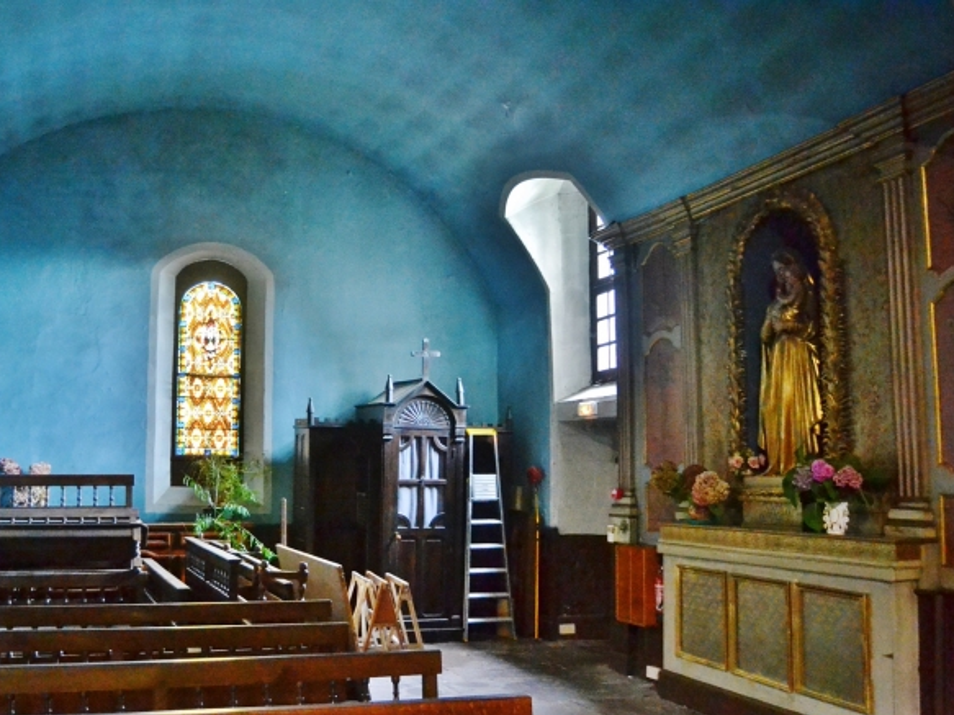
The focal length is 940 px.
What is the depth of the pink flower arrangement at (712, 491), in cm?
598.4
